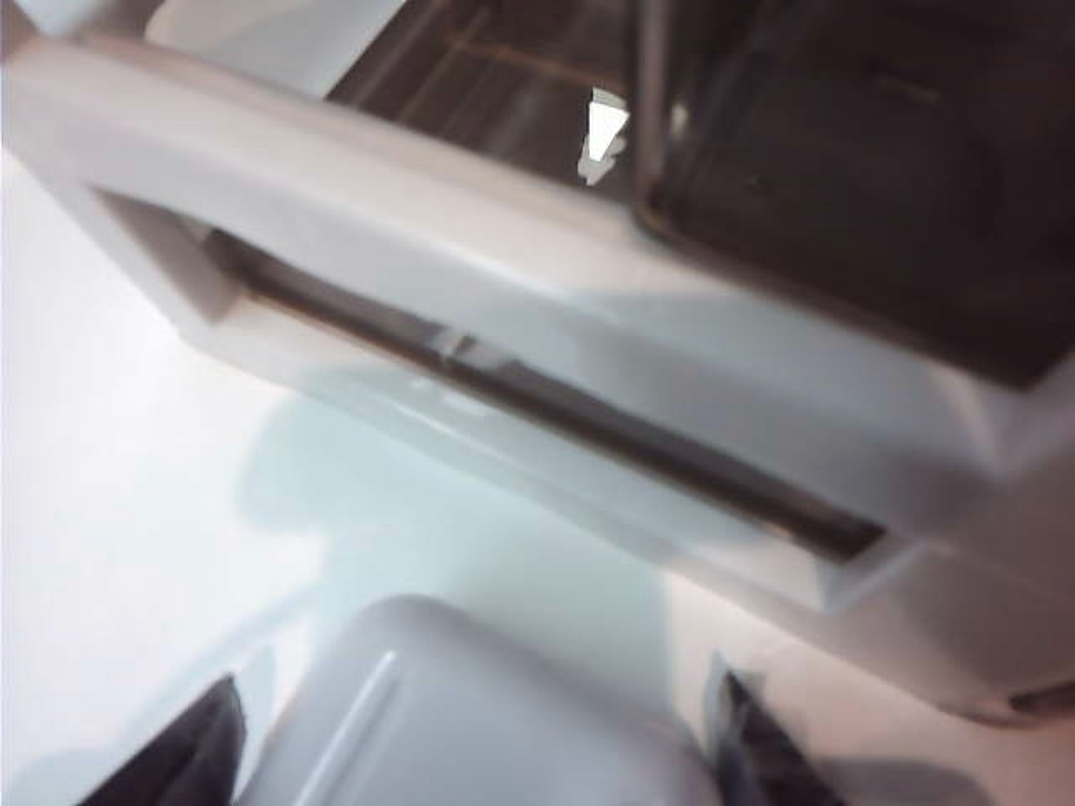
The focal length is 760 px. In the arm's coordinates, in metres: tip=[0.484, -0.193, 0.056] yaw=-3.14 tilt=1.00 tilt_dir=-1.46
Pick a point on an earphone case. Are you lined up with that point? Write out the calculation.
Earphone case: at (487, 714)
Where the gripper would land if it went straight down: (500, 722)
Error right in the picture: about -0.001 m
Error up in the picture: about 0.001 m
Picture right, in the arm's axes = (cos(yaw), sin(yaw)) = (cos(-3.14), sin(-3.14)) = (-1.000, -0.002)
Picture up, in the arm's axes = (-sin(yaw), cos(yaw)) = (0.002, -1.000)
Move = error right * picture right + error up * picture up = -0.001 * (-1.000, -0.002) + 0.001 * (0.002, -1.000) = (0.001, -0.001) m
Target = tip + move = (0.484, -0.193) + (0.001, -0.001) = (0.485, -0.194) m
Distance to move = sqrt(0.001^2 + (-0.001)^2) = 0.001 m
Lined up (within 0.02 m)? 0.001 < 0.02, so yes
